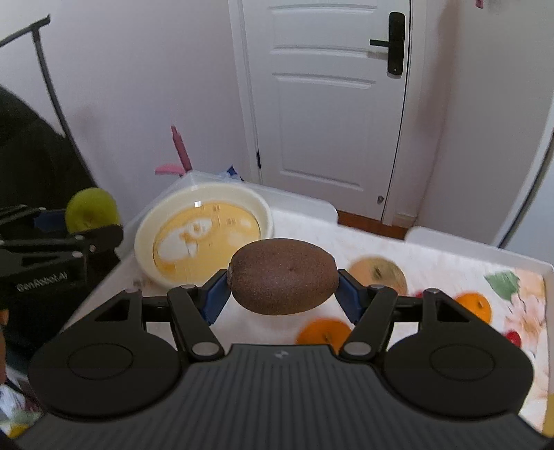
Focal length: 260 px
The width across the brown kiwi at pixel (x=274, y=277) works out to 5 cm.
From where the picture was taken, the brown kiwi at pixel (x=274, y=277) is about 12 cm away.
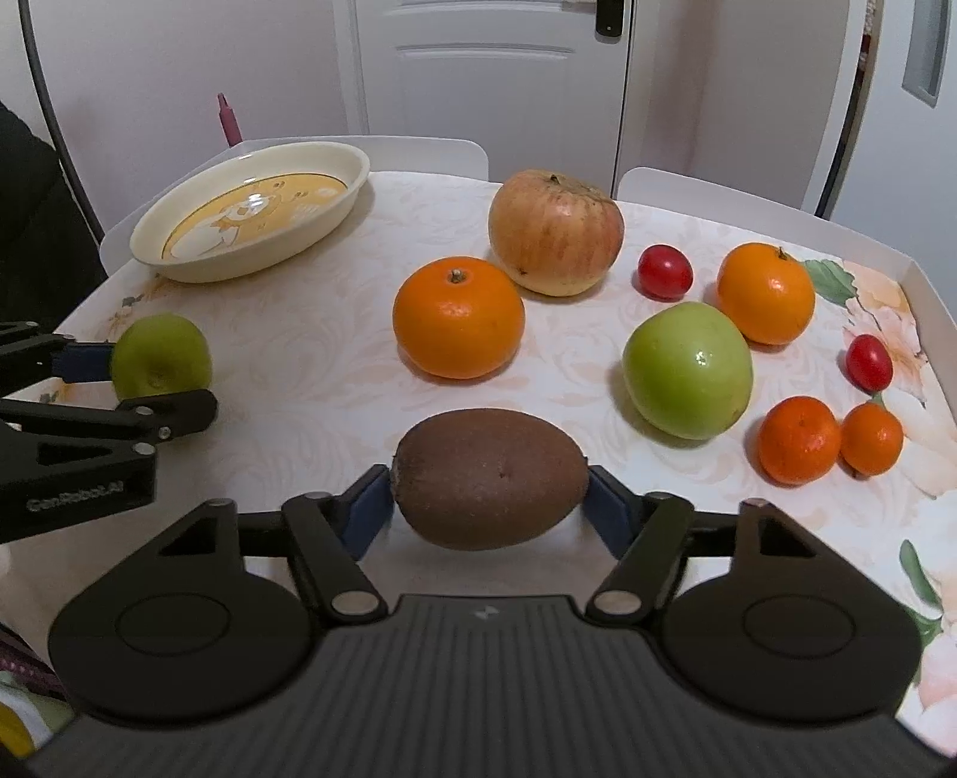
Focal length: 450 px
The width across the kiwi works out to 6 cm.
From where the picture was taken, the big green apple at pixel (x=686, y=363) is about 15 cm away.
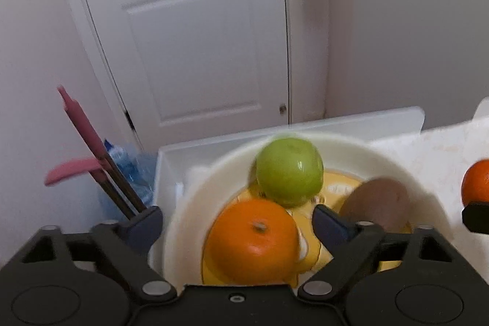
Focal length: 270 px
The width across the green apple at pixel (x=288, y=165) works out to 5 cm.
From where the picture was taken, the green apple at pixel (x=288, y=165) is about 19 cm away.
